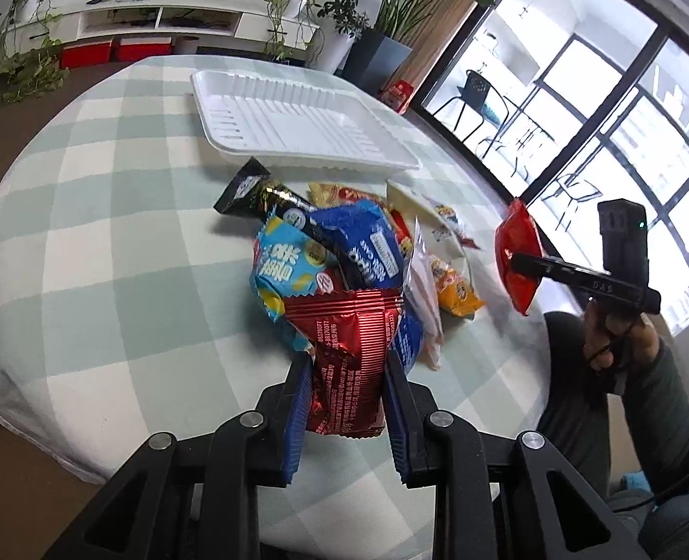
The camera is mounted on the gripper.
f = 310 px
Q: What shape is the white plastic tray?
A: Rectangular with rounded corners
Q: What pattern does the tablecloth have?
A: The tablecloth has a pale green and white checked pattern.
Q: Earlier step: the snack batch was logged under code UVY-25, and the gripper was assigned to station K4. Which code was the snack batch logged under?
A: The snack batch was logged under code UVY-25.
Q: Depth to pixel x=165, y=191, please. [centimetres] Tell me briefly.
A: Estimated at 21.0 cm.
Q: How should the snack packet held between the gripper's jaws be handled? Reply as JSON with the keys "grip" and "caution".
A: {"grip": "gentle but steady", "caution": "avoid squeezing hard, as the wrapper could burst or the contents could be crushed"}
